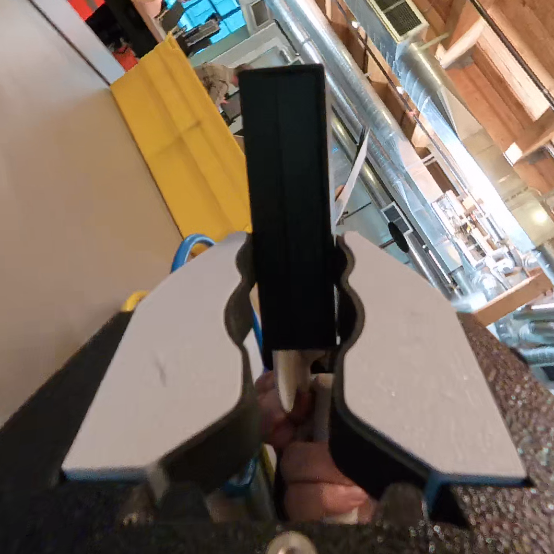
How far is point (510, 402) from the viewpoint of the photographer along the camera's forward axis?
7.1 centimetres

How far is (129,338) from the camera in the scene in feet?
0.285

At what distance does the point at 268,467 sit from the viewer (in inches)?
9.67

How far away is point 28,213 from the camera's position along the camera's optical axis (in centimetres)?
20.0

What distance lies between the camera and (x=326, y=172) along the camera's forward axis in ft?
0.386

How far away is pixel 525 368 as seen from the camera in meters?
0.077

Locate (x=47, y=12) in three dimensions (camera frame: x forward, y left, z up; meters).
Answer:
(0.457, 0.244, 0.284)

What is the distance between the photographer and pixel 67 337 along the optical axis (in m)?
0.175

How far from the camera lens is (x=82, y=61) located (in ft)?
1.612

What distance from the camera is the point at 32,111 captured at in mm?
270
